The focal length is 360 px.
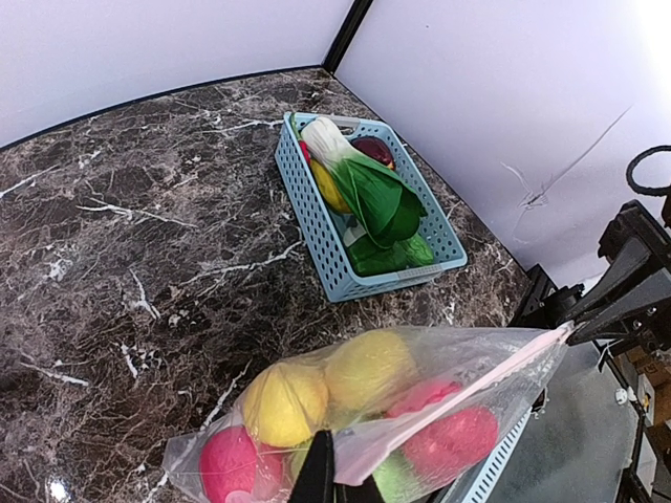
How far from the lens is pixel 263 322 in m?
0.420

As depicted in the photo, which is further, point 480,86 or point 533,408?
point 480,86

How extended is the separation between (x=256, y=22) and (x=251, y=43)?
4.8 cm

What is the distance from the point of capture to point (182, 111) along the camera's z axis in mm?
552

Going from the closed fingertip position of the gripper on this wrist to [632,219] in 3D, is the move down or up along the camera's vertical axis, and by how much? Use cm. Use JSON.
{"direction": "up", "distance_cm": 7.7}

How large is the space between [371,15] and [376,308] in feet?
2.301

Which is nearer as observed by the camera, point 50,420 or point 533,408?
point 50,420

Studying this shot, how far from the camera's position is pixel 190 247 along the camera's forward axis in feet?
1.415

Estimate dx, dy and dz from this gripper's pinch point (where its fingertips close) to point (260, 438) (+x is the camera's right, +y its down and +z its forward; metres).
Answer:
(-0.043, 0.060, 0.107)

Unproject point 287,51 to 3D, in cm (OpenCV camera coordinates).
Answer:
(-8.7, -45.5, 72.5)

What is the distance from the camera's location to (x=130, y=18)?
1.341 ft

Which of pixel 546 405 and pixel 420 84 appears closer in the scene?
pixel 546 405

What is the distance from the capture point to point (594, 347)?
0.682m

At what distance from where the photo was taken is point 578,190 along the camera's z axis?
60.7 cm

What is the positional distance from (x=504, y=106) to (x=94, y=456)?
87.1 centimetres

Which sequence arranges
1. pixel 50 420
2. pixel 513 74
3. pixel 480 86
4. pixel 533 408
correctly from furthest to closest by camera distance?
pixel 480 86 → pixel 513 74 → pixel 533 408 → pixel 50 420

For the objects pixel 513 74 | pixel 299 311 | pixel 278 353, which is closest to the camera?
pixel 278 353

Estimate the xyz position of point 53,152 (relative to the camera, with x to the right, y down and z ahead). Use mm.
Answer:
(-401, -148, 410)

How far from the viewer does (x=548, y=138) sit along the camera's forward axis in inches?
23.95

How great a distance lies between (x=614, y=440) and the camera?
1.810 ft

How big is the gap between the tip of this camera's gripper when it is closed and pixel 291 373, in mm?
119

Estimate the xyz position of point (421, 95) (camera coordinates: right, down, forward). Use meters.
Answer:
(0.221, -0.363, 0.759)

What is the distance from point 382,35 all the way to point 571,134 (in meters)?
0.489

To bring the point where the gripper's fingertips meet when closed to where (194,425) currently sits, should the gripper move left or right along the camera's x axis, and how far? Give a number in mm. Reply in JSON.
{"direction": "left", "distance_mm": 139}

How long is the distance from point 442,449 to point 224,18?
69.4 centimetres

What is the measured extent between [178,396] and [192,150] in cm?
36.1

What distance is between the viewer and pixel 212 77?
639 mm
